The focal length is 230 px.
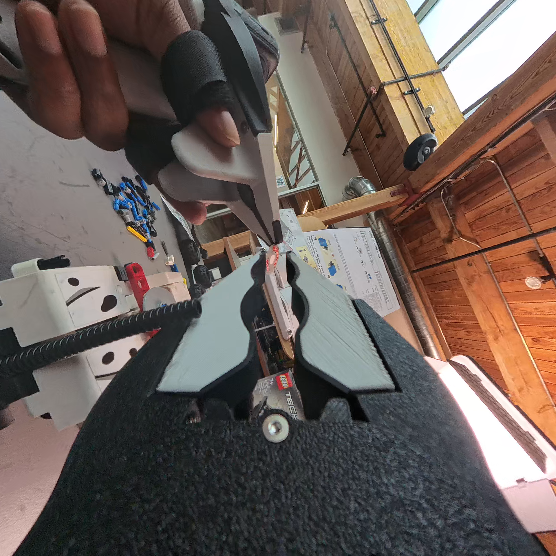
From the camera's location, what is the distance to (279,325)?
50.8cm

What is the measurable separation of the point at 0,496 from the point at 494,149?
10.736 ft

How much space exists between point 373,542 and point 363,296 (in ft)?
2.148

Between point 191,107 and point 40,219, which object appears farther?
point 40,219

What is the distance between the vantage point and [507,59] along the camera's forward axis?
8.814ft

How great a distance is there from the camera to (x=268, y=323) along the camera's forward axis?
2.107 metres

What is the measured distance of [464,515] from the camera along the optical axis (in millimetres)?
40

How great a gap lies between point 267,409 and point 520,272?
330.8cm

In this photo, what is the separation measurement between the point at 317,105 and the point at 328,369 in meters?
5.643

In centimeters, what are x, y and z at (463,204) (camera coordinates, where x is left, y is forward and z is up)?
(-228.0, 286.7, 90.6)

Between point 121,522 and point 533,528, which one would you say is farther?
point 533,528

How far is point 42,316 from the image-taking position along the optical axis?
0.272ft

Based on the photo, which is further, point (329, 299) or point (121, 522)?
point (329, 299)

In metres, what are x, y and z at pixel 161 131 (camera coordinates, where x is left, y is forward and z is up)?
(0.068, 0.137, 0.086)

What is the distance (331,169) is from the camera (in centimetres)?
434.2

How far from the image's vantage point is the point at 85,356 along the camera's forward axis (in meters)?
0.088

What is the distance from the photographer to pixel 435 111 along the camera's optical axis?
3.115 metres

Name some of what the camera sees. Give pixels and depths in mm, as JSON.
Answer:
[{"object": "round sticker", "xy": [273, 258], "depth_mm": 153}]
